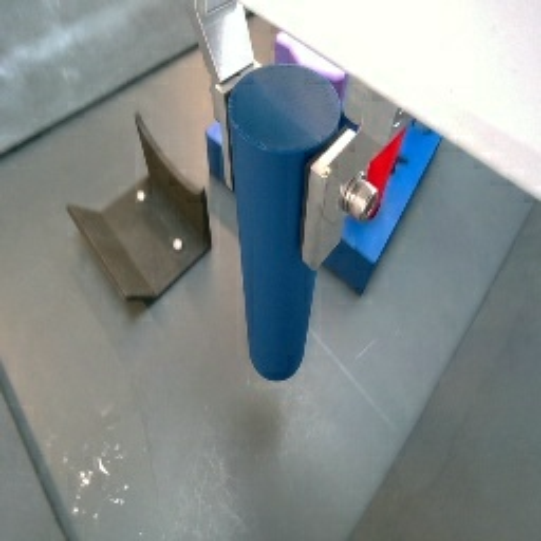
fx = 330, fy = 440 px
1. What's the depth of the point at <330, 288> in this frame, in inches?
14.5 inches.
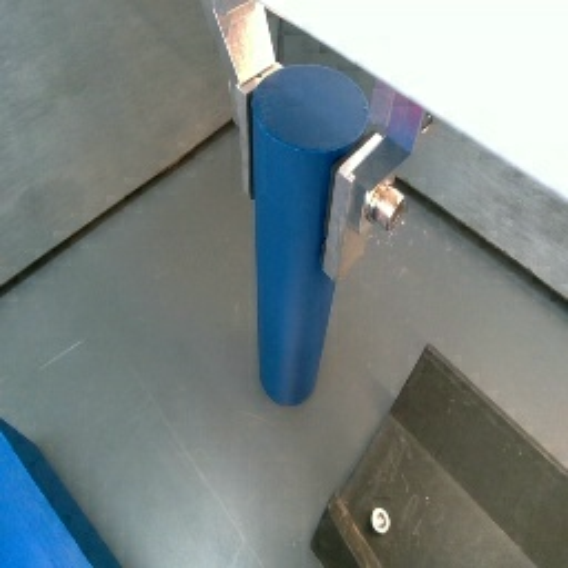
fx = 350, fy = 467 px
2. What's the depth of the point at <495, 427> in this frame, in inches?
7.4 inches.
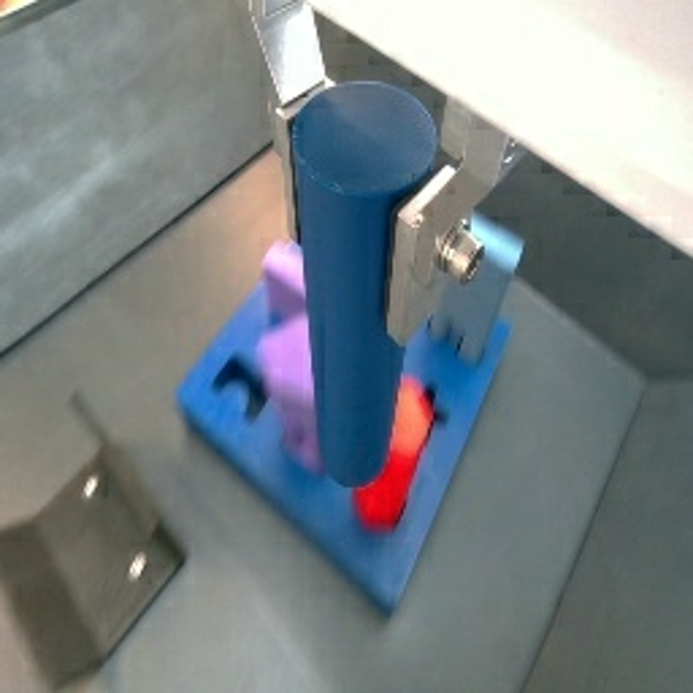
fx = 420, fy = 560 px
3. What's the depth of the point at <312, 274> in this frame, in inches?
5.4 inches.
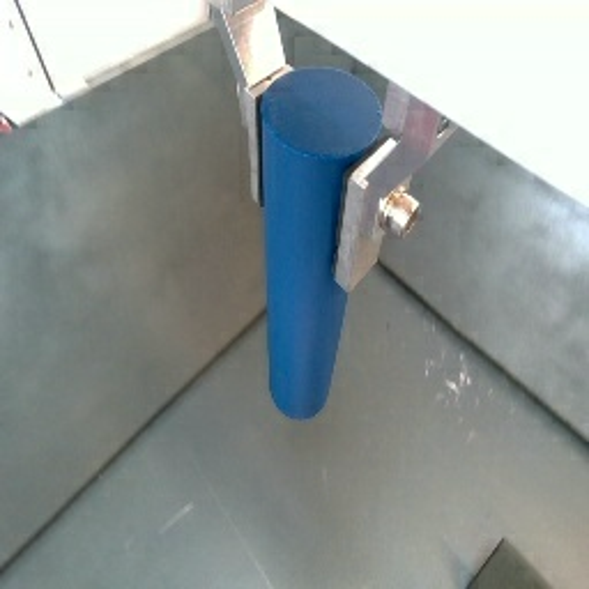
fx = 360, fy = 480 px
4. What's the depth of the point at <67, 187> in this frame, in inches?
11.3 inches.
